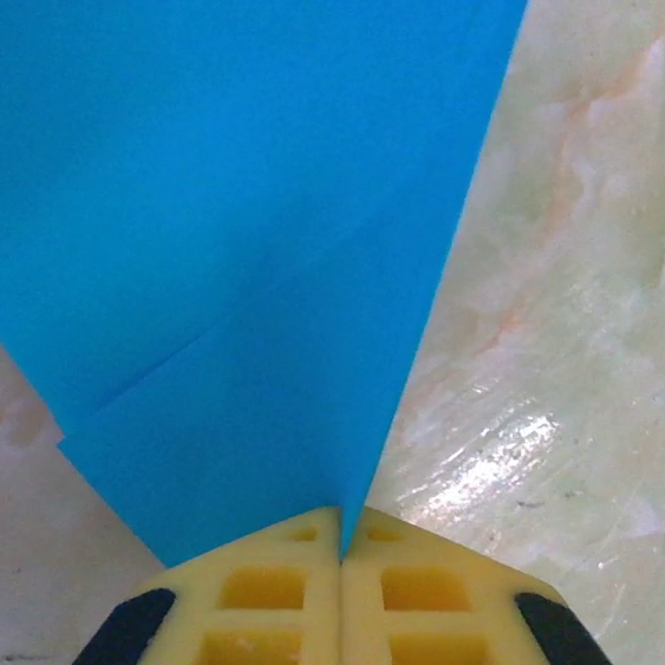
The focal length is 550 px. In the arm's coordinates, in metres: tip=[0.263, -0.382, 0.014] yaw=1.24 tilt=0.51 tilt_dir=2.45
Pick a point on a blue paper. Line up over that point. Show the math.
Blue paper: at (191, 204)
Spot straight below the gripper: (341, 502)
Error right in the picture ≈ -0.026 m
Error up in the picture ≈ 0.050 m
Picture right, in the arm's axes = (cos(yaw), sin(yaw)) = (cos(1.24), sin(1.24)) = (0.325, 0.946)
Picture up, in the arm's axes = (-sin(yaw), cos(yaw)) = (-0.946, 0.325)
Move = error right · picture right + error up · picture up = -0.026 · (0.325, 0.946) + 0.050 · (-0.946, 0.325) = (-0.056, -0.008) m
Goal = tip + move = (0.263, -0.382) + (-0.056, -0.008) = (0.207, -0.390) m
Length of the move = √((-0.056)² + (-0.008)²) = 0.057 m
Lined up before moving (within 0.02 m)? 0.057 ≥ 0.02, so no
